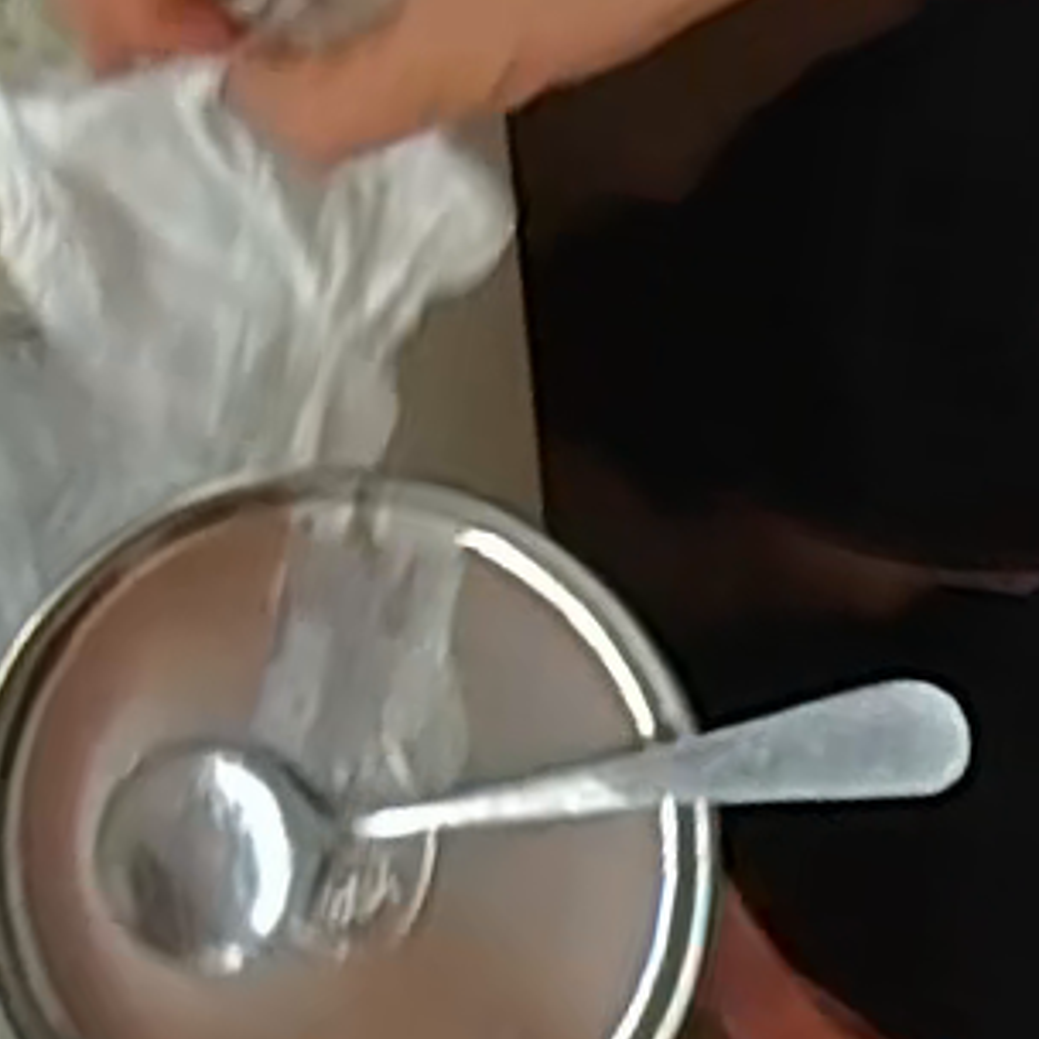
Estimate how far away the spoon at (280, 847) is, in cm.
36.6
